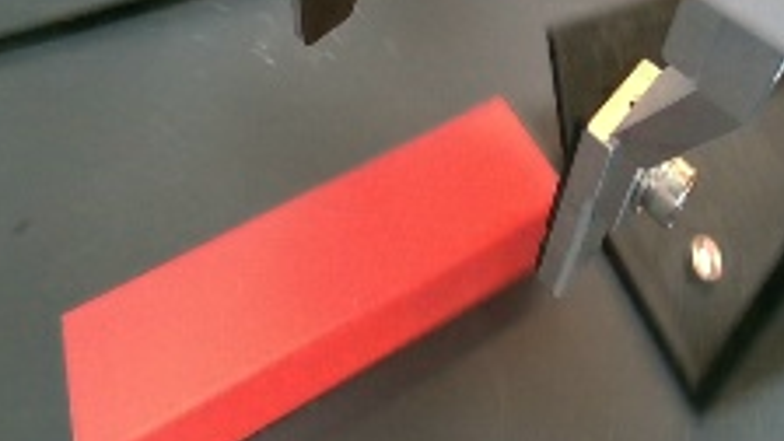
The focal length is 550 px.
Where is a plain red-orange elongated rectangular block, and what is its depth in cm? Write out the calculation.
Position in the image: (187, 358)
Opposite edges: (73, 423), (541, 156)
Span in the image = √((541 - 73)² + (423 - 156)²) = 539 px
Real span ≈ 15.0 cm
Depth = focal length × real span / span in the image = 550 × 15.0 / 539 = 15.3 cm
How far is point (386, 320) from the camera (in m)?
0.164
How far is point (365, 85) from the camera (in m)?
0.241
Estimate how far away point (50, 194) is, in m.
0.214
